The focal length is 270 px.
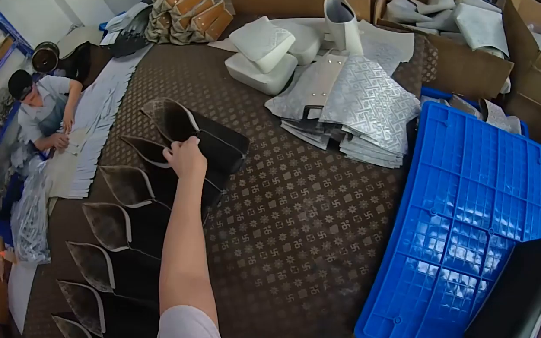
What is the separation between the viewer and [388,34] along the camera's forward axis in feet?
3.017

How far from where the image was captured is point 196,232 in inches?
16.83

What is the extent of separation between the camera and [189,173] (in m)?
0.512

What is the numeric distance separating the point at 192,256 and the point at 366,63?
71.6cm

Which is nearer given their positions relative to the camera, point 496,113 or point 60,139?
point 496,113

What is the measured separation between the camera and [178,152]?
0.562 m

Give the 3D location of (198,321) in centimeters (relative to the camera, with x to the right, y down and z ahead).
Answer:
(-8.7, 18.2, 27.3)

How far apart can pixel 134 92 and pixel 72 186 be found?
0.558 metres

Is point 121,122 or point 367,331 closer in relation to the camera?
point 367,331

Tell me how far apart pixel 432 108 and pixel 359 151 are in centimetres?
27.7

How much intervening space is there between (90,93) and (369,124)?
1.548 meters

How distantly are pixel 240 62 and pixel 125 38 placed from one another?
0.868 m

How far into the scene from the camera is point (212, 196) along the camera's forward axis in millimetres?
791

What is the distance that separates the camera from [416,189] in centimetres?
60.9

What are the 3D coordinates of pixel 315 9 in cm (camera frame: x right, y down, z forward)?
(19.5, -71.6, 103.0)

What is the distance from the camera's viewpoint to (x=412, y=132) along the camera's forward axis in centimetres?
72.5

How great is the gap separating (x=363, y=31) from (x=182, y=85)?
2.676 feet

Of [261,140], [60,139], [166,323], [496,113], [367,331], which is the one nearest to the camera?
[166,323]

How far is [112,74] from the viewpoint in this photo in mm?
1334

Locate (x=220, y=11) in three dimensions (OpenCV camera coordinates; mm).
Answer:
(-259, -800, 1164)

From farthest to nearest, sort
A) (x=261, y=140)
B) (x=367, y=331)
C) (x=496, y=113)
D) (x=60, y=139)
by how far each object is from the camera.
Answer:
(x=60, y=139)
(x=496, y=113)
(x=261, y=140)
(x=367, y=331)

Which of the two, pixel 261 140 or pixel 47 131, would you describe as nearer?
pixel 261 140

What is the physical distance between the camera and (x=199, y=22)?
1092 millimetres
